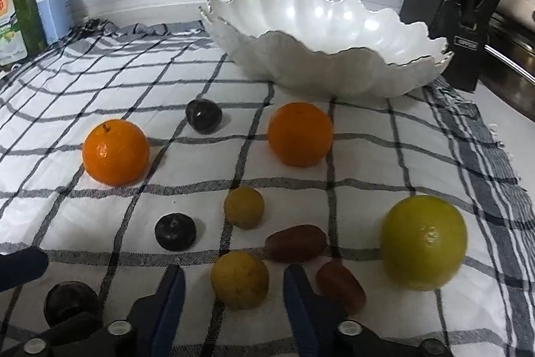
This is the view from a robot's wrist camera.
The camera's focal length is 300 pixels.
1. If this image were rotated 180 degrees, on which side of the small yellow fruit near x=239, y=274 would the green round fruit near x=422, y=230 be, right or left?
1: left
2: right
1
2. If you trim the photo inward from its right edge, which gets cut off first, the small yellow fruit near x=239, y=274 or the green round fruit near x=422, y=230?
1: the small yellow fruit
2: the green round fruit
2
